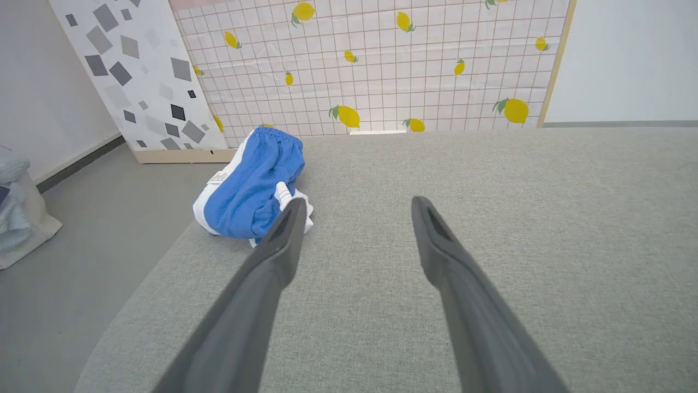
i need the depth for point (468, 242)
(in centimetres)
Its depth is about 25.8 centimetres.

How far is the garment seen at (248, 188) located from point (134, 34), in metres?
I get 1.067 metres.

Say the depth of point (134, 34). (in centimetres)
91.8 centimetres.

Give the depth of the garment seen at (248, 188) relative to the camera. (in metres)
Roughly 0.281 metres.

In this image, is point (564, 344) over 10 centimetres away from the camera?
yes

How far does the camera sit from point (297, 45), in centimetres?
86.2 centimetres, roughly.

